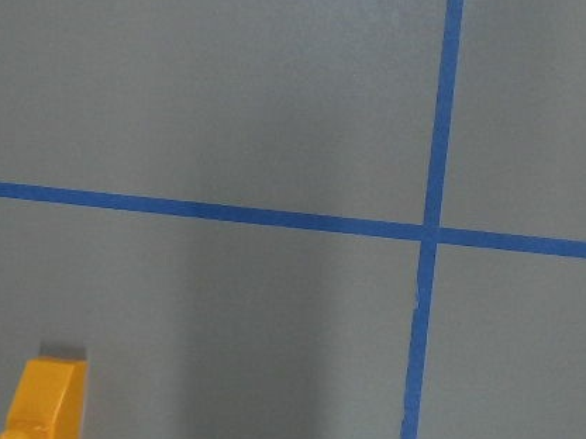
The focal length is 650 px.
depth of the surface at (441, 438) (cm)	39.0
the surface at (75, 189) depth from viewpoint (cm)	42.8
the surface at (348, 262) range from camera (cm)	40.4
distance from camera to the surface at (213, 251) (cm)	41.4
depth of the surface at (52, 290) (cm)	42.5
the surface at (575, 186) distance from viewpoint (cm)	39.1
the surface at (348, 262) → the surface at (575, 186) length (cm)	14.3
